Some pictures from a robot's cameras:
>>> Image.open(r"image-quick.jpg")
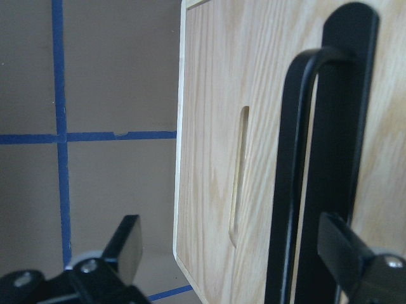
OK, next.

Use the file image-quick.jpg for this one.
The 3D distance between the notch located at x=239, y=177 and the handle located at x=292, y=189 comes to 113mm.
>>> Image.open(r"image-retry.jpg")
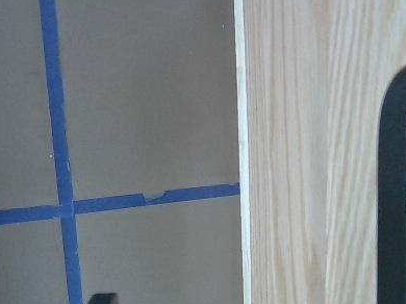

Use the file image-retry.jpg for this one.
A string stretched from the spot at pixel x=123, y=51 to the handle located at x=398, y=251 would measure 255mm.
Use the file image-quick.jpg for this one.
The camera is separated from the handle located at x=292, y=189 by 138mm.
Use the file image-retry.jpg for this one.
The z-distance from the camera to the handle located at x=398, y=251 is 130mm.
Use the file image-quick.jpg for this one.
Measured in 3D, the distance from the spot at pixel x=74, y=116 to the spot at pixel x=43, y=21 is 96mm.
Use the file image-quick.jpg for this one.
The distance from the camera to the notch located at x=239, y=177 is 250mm.
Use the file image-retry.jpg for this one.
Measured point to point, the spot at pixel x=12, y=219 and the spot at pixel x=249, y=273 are 180mm apart.
